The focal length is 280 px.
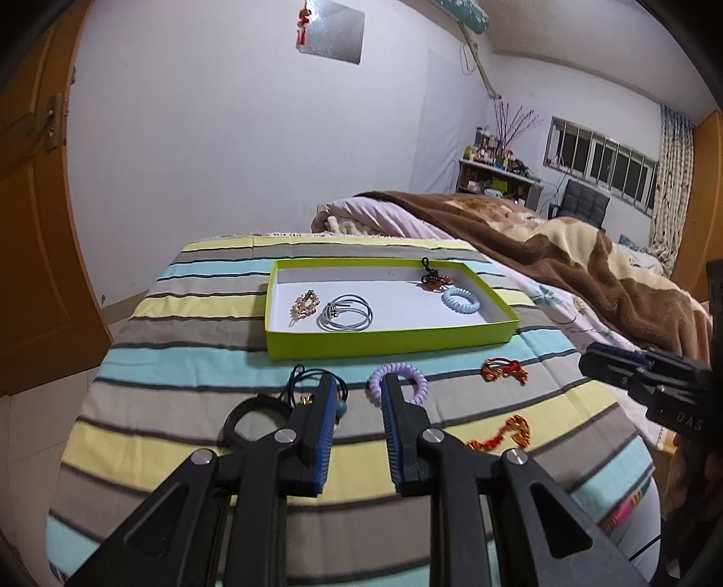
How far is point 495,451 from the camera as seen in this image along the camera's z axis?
0.184m

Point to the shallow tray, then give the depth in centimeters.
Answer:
[393, 346], 26.4 centimeters

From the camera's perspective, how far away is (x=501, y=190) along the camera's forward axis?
2.149 m

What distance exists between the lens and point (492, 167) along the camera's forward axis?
2.020 meters

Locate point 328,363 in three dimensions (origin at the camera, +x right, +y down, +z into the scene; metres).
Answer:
(-0.027, 0.049, 0.253)

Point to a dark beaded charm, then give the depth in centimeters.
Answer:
[433,276], 38.0 centimeters

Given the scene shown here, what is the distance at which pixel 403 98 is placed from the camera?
1415mm

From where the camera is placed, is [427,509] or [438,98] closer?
[427,509]

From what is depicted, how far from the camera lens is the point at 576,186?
1684mm

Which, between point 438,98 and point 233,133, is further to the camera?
point 438,98

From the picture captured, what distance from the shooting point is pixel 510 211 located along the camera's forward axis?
1237mm

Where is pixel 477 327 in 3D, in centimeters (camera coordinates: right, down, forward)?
(12.6, 1.8, 27.3)

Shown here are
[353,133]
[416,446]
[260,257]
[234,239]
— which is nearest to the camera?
[416,446]

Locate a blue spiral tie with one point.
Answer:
[460, 300]

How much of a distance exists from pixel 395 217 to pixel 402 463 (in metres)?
0.710

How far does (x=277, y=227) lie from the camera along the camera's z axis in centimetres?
139.2

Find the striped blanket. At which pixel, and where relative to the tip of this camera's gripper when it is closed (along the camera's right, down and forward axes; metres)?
(181, 434), offset (-0.135, 0.060, 0.037)

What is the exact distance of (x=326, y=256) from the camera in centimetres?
44.1

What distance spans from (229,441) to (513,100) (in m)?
3.127

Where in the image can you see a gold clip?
[306, 303]

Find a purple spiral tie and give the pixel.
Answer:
(418,383)

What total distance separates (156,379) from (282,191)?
1303 millimetres

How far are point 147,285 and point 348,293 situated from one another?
120.7 centimetres
